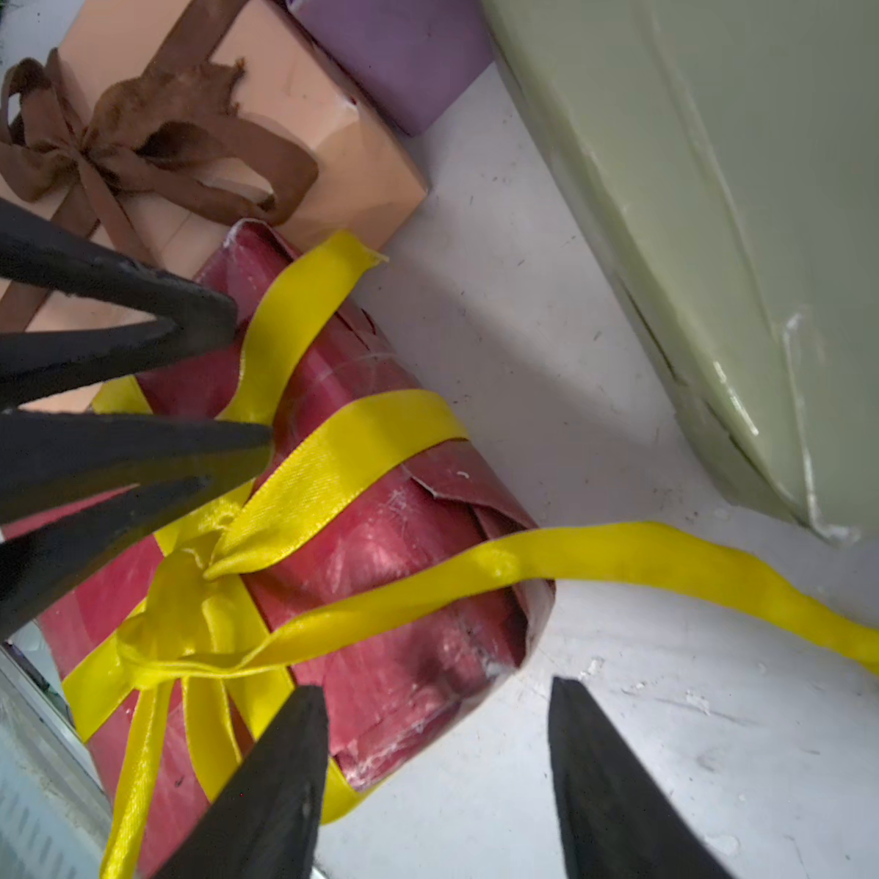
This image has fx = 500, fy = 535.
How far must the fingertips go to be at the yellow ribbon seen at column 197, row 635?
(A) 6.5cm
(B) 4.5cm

(A) 6.5cm

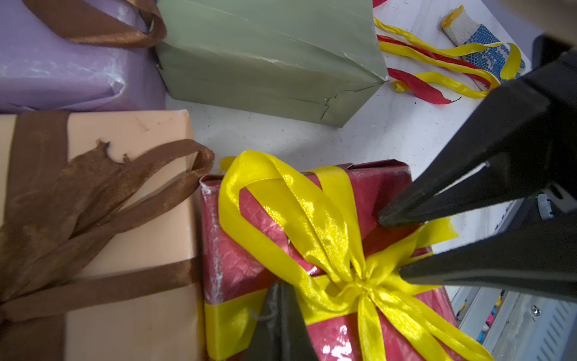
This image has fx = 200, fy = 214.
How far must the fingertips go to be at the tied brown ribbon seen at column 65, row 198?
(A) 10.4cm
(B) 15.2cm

(A) 10.4cm

